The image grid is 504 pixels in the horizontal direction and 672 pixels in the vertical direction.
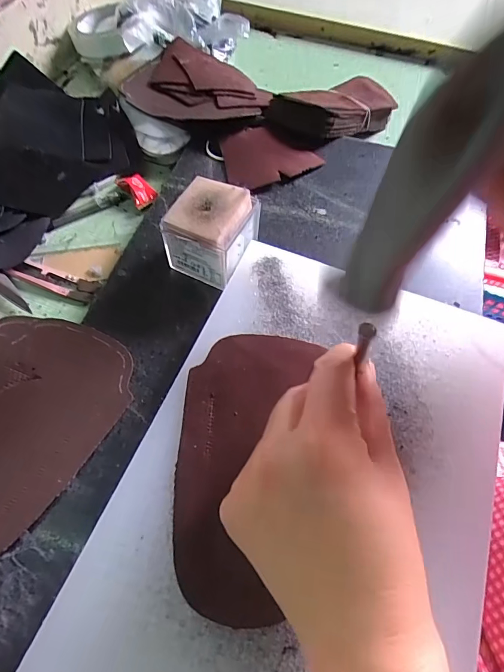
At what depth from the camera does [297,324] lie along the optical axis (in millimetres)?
278

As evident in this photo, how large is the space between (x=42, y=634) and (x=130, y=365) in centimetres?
15.5

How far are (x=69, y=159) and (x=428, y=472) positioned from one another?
1.373 ft

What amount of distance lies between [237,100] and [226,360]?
0.314m

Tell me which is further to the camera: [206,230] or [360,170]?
[360,170]

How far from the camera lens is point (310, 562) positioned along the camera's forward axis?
15.2cm

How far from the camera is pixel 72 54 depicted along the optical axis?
1.602ft

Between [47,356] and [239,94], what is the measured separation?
33.6 centimetres

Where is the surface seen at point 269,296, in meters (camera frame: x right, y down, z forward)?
(0.012, -0.028, 0.287)

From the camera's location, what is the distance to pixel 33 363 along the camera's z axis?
0.283m

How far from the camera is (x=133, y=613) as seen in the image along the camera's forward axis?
195 mm

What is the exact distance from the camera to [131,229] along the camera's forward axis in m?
0.379

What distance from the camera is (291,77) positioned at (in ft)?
1.804

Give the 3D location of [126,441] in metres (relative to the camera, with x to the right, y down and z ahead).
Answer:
(-0.083, 0.069, 0.265)

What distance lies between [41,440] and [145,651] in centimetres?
13.8

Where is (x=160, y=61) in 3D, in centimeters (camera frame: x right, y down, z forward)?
(-10.1, -30.1, 44.2)

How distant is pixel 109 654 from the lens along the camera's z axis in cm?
18.7

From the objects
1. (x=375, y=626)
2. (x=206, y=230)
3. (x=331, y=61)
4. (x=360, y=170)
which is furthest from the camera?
(x=331, y=61)

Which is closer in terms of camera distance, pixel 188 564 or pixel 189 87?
pixel 188 564

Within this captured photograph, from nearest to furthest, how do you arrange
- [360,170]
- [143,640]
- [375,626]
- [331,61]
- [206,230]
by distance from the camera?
[375,626] → [143,640] → [206,230] → [360,170] → [331,61]

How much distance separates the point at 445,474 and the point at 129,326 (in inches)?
9.23

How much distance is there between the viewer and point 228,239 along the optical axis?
28.2cm

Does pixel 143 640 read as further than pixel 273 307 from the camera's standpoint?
No
